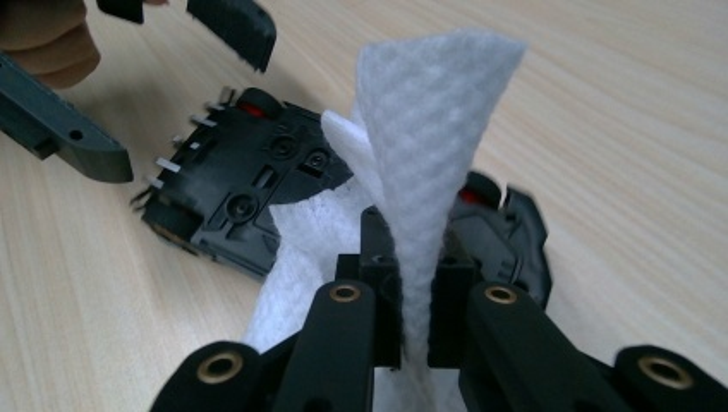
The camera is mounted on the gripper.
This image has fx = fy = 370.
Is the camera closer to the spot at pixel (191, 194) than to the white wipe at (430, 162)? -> nope
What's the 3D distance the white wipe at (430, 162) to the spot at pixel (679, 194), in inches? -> 5.7 in
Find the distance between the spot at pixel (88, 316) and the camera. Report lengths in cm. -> About 14.6 cm from the camera.
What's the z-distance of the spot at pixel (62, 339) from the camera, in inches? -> 5.6 in.
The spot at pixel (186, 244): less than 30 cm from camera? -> yep
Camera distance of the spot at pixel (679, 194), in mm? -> It's roughly 154 mm from the lens.
